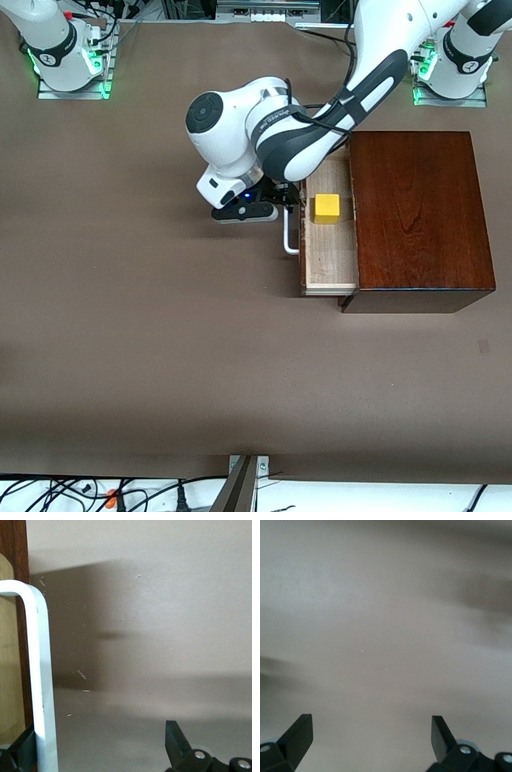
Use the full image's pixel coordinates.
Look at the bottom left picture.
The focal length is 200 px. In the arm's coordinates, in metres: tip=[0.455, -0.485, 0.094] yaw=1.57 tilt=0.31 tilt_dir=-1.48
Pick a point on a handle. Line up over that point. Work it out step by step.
Handle: at (41, 677)
Where the gripper would land: (135, 687)
Offset right in the image: about -0.021 m
Offset up in the image: about 0.050 m
Image right, in the arm's axes = (cos(yaw), sin(yaw)) = (cos(1.57), sin(1.57)) = (0.001, 1.000)
Image up, in the arm's axes = (-sin(yaw), cos(yaw)) = (-1.000, 0.001)
Move = offset right * image right + offset up * image up = -0.021 * (0.001, 1.000) + 0.050 * (-1.000, 0.001) = (-0.050, -0.021) m
Goal = tip + move = (0.455, -0.485) + (-0.050, -0.021) = (0.405, -0.506) m
Distance to move = sqrt((-0.050)^2 + (-0.021)^2) = 0.054 m
Lined up before the move (within 0.02 m)? 0.054 >= 0.02, so no
